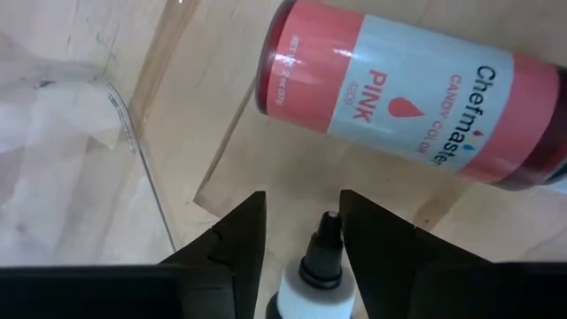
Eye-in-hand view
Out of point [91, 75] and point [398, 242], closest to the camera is point [398, 242].
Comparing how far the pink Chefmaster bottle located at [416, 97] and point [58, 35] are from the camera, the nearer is the pink Chefmaster bottle located at [416, 97].
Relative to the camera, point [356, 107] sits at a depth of 7.4 cm.
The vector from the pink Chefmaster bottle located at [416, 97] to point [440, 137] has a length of 1.3 cm.
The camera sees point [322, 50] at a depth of 7.1 cm.
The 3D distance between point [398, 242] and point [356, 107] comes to 3.4 cm.
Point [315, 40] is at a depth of 7.1 cm.
